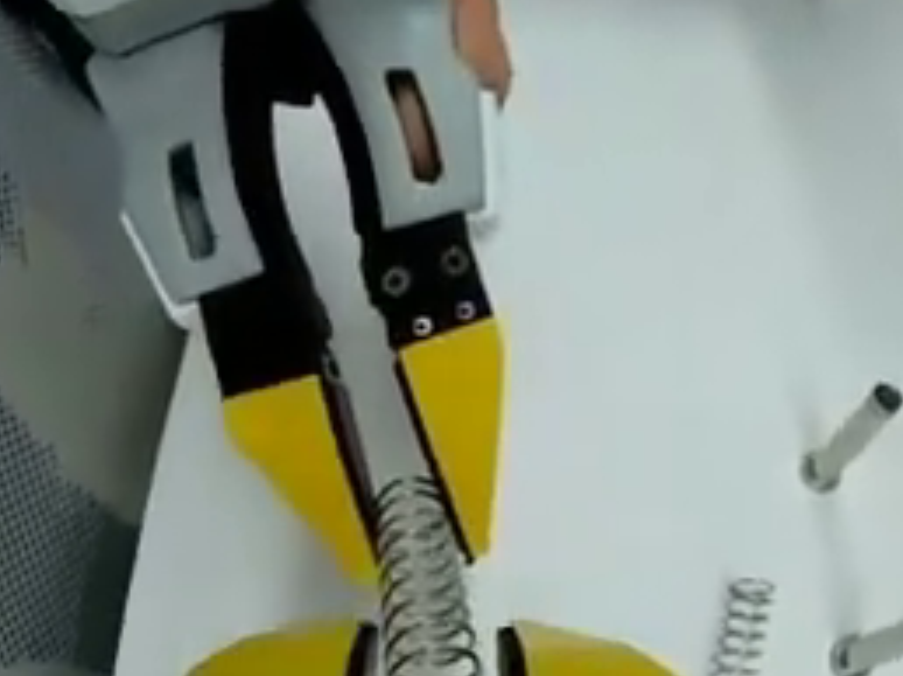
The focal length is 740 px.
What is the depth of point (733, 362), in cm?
27.4
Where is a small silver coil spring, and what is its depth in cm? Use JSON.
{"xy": [435, 667], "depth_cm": 11.7}
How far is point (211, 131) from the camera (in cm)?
15.0
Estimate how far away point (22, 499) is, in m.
0.234
